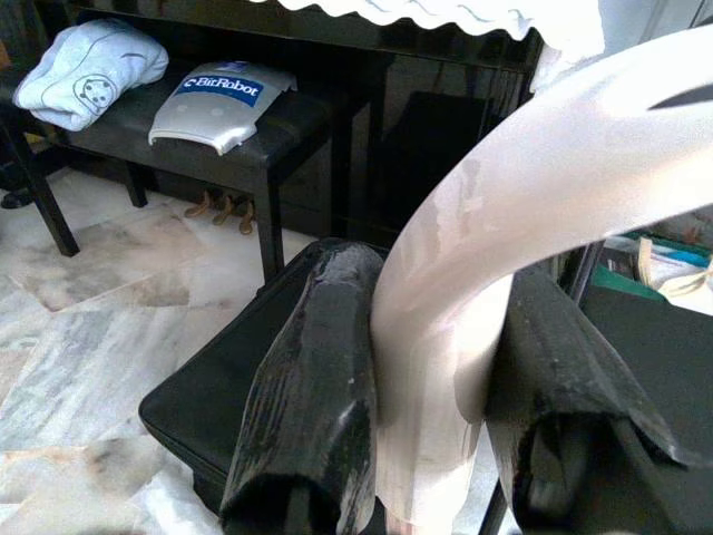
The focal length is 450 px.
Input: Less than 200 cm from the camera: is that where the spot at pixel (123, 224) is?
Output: Yes.
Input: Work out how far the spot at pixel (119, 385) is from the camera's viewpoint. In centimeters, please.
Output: I'd estimate 89.9 cm.
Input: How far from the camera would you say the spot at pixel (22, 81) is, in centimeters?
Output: That's 84.9 cm.
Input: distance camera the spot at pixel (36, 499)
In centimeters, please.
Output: Around 74.7 cm.
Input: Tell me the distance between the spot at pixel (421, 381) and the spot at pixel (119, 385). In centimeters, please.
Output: Straight line: 99.0 cm.
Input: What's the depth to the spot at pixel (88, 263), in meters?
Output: I'd say 1.159 m.
